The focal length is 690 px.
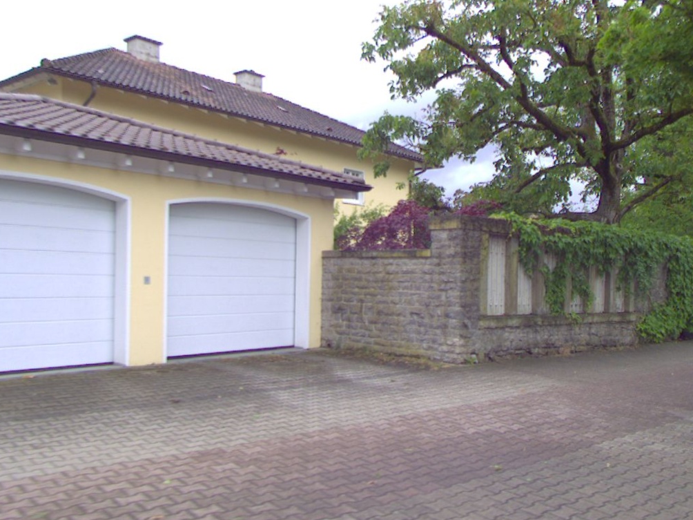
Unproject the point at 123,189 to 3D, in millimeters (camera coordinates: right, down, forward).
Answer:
(-2893, -879, 9029)

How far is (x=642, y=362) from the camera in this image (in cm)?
1073

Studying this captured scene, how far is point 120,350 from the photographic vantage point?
9.13m

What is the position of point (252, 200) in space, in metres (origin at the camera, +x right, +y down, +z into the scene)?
(-1.43, -0.87, 10.63)

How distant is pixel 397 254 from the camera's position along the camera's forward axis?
421 inches

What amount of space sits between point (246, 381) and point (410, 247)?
3547mm

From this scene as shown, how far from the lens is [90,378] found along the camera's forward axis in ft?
25.9

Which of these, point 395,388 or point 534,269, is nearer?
point 395,388

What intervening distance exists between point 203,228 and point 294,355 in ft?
7.47

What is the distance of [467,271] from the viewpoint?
1000cm

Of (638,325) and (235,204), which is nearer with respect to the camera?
(235,204)

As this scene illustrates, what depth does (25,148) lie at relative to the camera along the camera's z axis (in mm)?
8004

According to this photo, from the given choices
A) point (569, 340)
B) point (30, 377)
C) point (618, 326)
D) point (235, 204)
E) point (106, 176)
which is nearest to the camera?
point (30, 377)

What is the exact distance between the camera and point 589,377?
9.19 meters

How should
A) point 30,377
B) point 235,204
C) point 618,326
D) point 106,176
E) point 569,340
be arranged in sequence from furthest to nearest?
point 618,326 > point 569,340 > point 235,204 > point 106,176 > point 30,377

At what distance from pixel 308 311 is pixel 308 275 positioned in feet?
1.89

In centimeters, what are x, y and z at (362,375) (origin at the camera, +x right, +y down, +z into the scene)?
(20, 142, 871)

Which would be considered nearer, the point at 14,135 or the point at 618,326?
the point at 14,135

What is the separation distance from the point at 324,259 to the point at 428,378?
3649 millimetres

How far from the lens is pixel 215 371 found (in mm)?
8653

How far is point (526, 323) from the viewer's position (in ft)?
35.8

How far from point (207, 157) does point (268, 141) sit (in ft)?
46.7

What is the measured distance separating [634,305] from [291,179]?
23.8 feet
